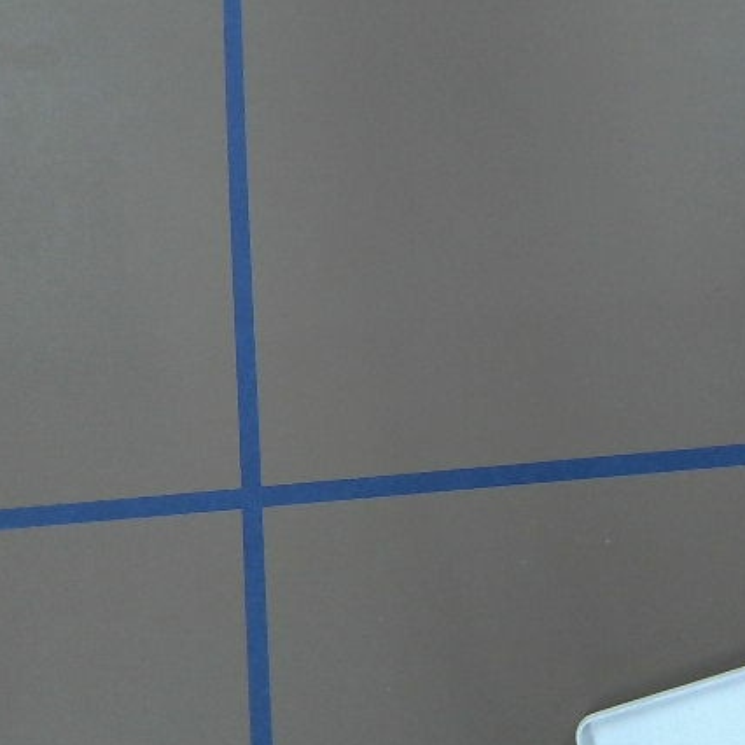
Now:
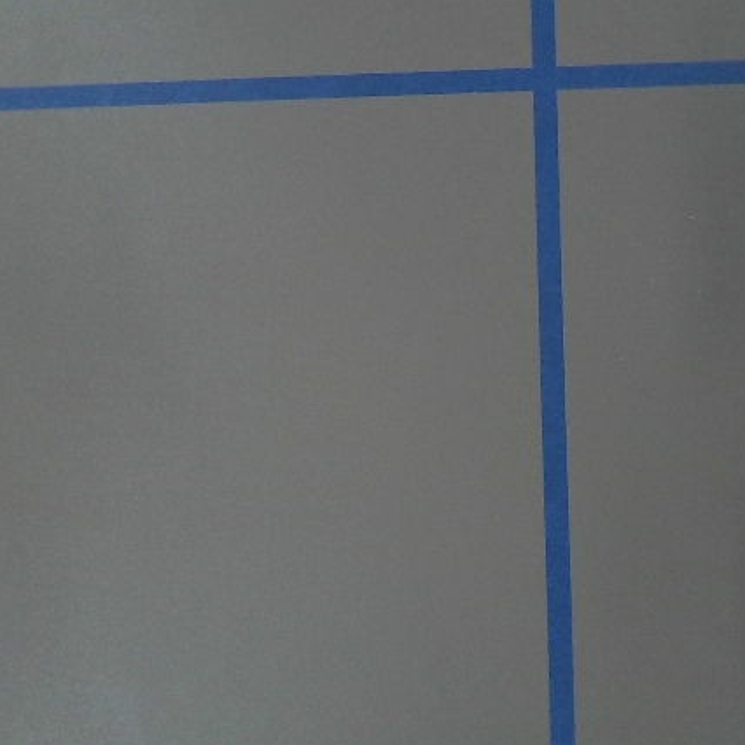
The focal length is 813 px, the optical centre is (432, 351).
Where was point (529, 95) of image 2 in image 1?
[238, 513]
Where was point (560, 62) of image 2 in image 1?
[264, 482]
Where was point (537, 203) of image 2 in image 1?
[247, 612]
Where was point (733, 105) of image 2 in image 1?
[414, 514]
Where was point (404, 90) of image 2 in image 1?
[133, 513]
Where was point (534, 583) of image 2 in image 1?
out of view
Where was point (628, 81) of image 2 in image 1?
[323, 496]
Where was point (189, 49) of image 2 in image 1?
out of view
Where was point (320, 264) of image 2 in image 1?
[58, 678]
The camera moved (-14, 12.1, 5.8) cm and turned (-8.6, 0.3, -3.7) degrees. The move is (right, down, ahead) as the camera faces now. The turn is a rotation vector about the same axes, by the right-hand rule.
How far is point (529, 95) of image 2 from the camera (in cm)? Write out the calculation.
Match in image 1: (238, 513)
Lens distortion: small
Without the rotation = (238, 513) rotated by (8.6, -0.3, 3.7) degrees = (231, 376)
Shift in x = 231 - 529 = -298 px
Pixels from centre = 231 - 432 = -201 px
Depth = (focal length * move right - pixels from centre * move ahead) / shift = (813 * (-14) - (-201) * 5.8) / (-298) = (-11382 - (-1165.8)) / (-298) = -10216.2 / (-298) = 34.3 cm
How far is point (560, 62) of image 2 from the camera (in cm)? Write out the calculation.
Match in image 1: (264, 482)
Lens distortion: small
Without the rotation = (264, 482) rotated by (8.6, -0.3, 3.7) degrees = (257, 348)
Shift in x = 257 - 560 = -303 px
Pixels from centre = 257 - 432 = -175 px
Depth = (focal length * move right - pixels from centre * move ahead) / shift = (813 * (-14) - (-175) * 5.8) / (-303) = (-11382 - (-1015)) / (-303) = -10367 / (-303) = 34.2 cm
